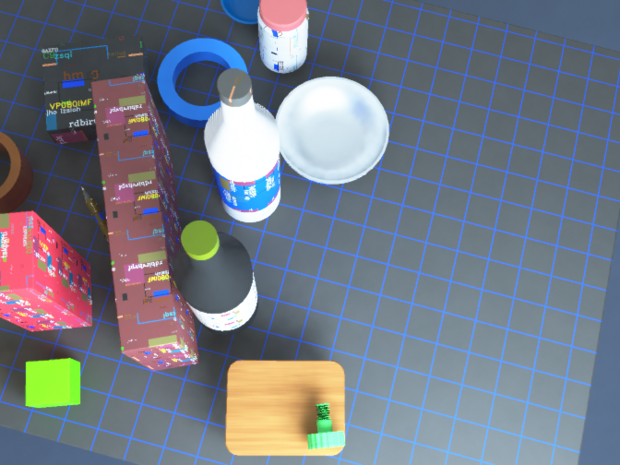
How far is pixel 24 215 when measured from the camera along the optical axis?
0.725 metres

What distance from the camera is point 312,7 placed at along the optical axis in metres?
1.043

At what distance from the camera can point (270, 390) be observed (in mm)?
844

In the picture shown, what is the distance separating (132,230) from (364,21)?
0.463 meters

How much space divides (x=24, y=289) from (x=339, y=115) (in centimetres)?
46.0

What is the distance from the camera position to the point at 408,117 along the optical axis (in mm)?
1004

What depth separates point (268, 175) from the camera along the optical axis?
830mm

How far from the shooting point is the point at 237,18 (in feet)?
3.342

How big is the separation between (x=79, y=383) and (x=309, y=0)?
57.2 centimetres

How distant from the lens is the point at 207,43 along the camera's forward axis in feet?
3.272

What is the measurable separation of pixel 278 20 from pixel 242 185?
213 millimetres

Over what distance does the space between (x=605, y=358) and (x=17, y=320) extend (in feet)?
4.699

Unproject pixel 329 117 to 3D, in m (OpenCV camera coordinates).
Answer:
(0.025, -0.147, 0.996)

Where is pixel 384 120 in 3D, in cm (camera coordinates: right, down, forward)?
(9.2, -13.8, 96.1)

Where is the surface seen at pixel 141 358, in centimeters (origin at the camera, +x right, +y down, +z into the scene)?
(-17.1, 12.8, 79.3)

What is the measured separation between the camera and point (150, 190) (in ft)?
2.544

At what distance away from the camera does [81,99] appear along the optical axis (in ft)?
3.118

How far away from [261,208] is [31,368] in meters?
0.312
